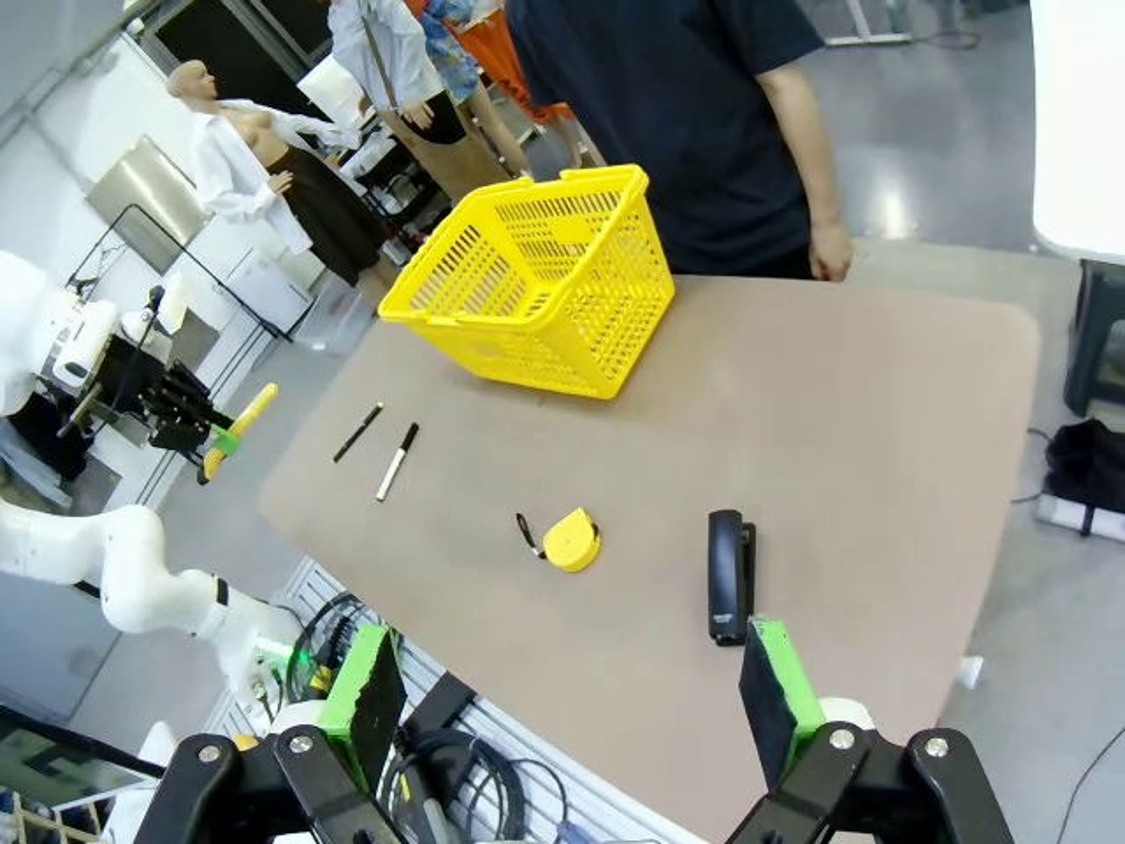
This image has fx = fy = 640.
**Vertically in the image, from the black stapler to the yellow basket near column 533, row 326: up or down?**
Up.

**If the robot picked up the black stapler, would it need to carry it left or right to reach the yellow basket near column 533, row 326?**
Left.

**Direction in the image for moving the small yellow tape measure to the yellow basket near column 533, row 326? Answer up or down.**
Up.

